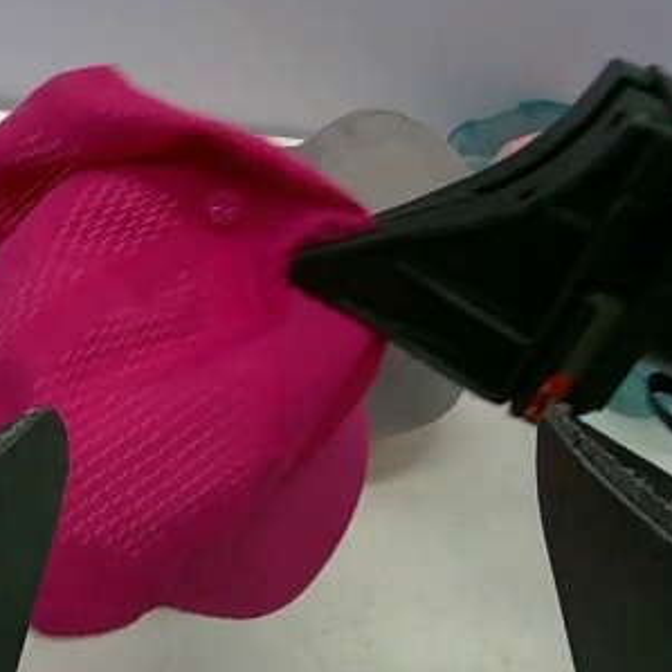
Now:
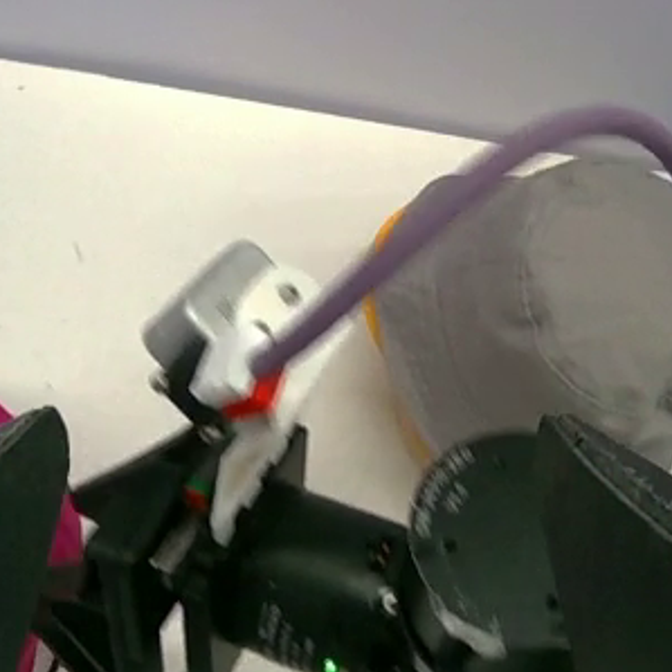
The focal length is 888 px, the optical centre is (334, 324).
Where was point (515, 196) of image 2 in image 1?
[308, 146]
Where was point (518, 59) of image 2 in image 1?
[280, 55]
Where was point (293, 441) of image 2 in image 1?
moved
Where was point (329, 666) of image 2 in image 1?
moved
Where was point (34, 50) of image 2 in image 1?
out of view
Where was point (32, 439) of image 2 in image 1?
on the gripper
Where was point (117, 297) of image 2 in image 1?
out of view
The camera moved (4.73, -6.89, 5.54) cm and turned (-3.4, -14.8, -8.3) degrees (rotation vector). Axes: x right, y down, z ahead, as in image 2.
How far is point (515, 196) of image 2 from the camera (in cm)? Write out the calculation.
Same point in image 1: (308, 146)
Lens distortion: small
Without the rotation = (308, 146) rotated by (3.4, 14.8, 8.3) degrees = (573, 99)
Shift in y = 99 - 196 = -97 px
Pixels from centre = 99 - 324 = -225 px
Depth = (focal length × move down - pixels from centre × move ahead) / shift = (888 × (-6.89) - (-225) × 5.54) / (-97) = (-6118.32 - (-1246.5)) / (-97) = -4871.82 / (-97) = 50.2 cm
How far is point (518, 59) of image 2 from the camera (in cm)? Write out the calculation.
Same point in image 1: (280, 55)
Lens distortion: small
Without the rotation = (280, 55) rotated by (3.4, 14.8, 8.3) degrees = (558, 1)
Shift in y = 1 - 59 = -58 px
Pixels from centre = 1 - 324 = -323 px
Depth = (focal length × move down - pixels from centre × move ahead) / shift = (888 × (-6.89) - (-323) × 5.54) / (-58) = (-6118.32 - (-1789.42)) / (-58) = -4328.9 / (-58) = 74.6 cm
